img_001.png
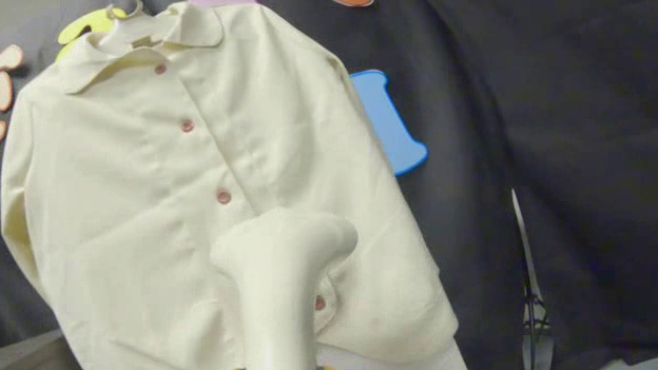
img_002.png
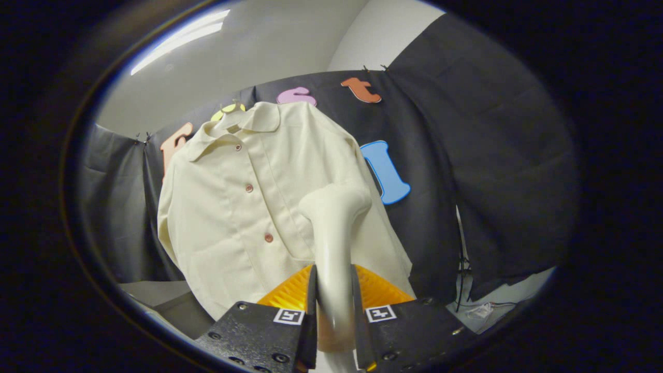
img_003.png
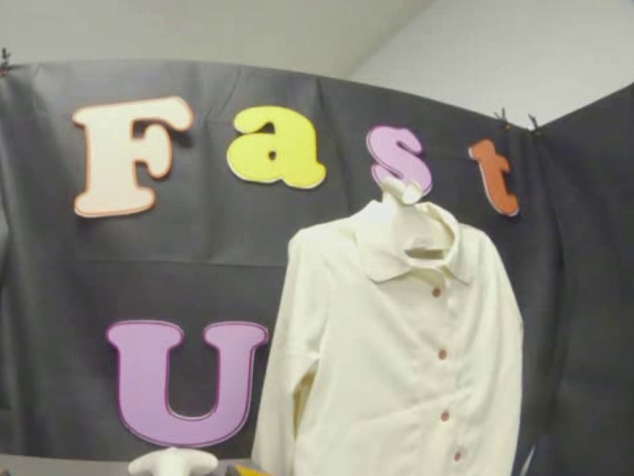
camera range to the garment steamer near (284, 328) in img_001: 135 mm
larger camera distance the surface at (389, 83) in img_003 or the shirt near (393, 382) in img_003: The surface at (389, 83) in img_003
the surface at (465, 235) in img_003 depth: 717 mm
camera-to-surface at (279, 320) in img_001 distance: 137 mm
